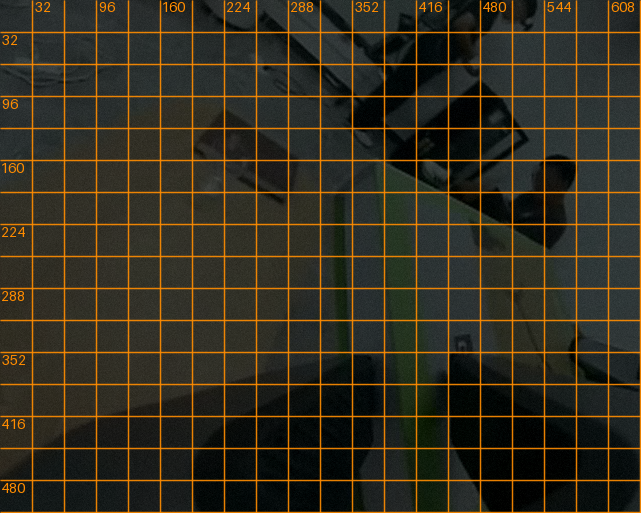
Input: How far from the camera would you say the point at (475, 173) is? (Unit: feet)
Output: 7.3 ft.
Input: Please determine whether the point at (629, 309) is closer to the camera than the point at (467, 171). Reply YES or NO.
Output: YES.
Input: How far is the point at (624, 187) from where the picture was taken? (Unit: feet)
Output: 4.0 ft.
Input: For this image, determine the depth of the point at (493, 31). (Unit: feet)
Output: 6.4 ft.
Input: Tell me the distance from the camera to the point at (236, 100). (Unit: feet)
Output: 5.6 ft.
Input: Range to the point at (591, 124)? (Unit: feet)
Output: 5.4 ft.
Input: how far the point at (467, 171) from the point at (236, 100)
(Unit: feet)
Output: 5.8 ft.
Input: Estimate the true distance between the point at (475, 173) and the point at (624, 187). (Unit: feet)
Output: 3.8 ft.
